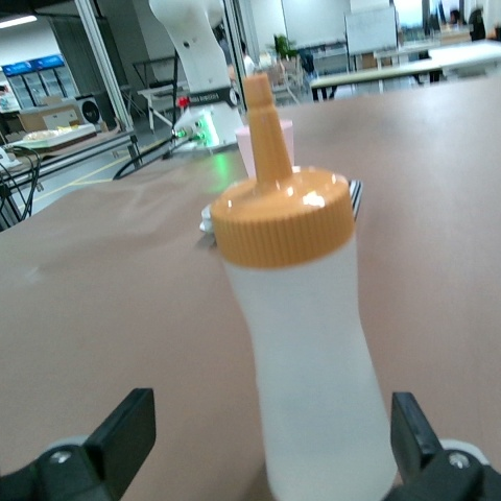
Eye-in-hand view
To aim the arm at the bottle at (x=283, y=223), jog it 0 in right and 3 in up.
